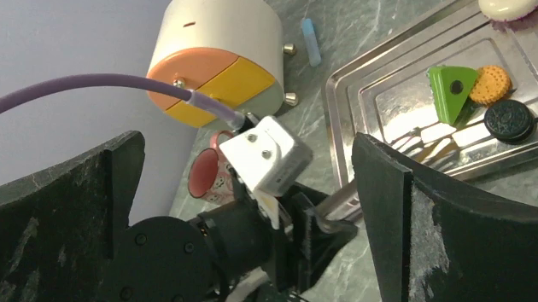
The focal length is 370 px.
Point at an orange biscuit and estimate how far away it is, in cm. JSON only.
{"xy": [490, 84], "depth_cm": 43.7}
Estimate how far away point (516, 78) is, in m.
0.432
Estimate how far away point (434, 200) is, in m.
0.080
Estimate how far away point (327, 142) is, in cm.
60.8
